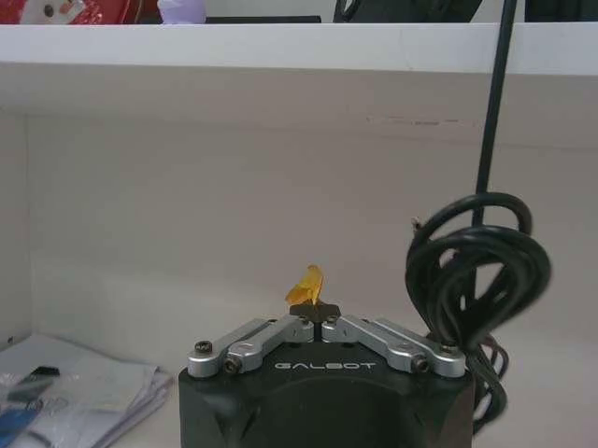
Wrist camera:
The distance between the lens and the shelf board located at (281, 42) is 0.177 metres.
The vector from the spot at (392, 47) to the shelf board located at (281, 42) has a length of 0.053 metres.
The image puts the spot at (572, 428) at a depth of 0.410 metres.
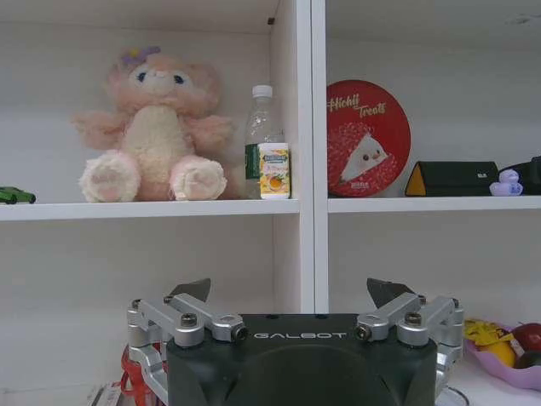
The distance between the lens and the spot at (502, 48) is 0.727 metres.
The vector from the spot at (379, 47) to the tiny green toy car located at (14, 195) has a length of 0.698 metres.
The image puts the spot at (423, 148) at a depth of 0.716 metres.
